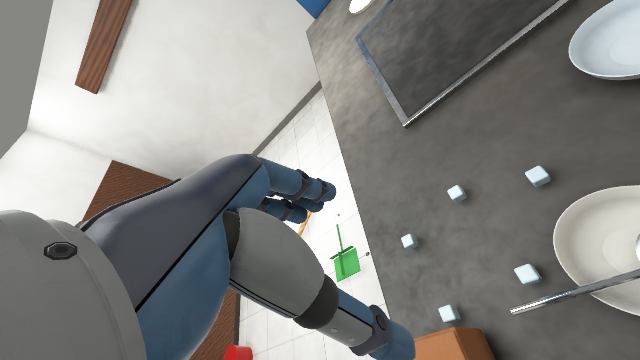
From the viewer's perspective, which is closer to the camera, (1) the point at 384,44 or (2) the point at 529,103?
(2) the point at 529,103

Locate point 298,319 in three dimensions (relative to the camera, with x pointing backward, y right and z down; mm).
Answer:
(-87, -7, 46)

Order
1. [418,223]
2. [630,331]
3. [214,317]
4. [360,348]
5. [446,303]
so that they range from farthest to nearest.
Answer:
[418,223], [446,303], [630,331], [360,348], [214,317]

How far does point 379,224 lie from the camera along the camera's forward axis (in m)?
0.75

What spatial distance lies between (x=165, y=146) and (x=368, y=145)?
3.28 m

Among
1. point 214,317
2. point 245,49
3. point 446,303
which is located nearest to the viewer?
point 214,317

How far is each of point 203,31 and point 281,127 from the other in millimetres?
1320

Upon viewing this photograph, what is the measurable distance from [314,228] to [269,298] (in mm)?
2194

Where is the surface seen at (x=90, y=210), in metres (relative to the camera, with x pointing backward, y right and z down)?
(-2.204, -1.928, 0.256)

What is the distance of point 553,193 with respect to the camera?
488 mm

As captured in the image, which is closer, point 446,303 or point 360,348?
point 360,348

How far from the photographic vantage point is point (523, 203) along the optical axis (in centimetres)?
51.7

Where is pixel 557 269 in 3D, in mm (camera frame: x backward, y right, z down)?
(-447, 405, 153)

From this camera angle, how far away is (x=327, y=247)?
204.6cm

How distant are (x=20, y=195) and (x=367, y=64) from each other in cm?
351.7

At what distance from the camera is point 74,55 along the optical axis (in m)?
2.43

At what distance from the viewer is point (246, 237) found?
0.249 feet

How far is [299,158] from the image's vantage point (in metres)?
2.84

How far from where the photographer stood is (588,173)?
1.520 ft

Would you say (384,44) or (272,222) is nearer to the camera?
(272,222)

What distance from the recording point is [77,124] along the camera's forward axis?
2951 millimetres

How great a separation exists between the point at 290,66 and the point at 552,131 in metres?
2.67

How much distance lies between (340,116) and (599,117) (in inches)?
29.62
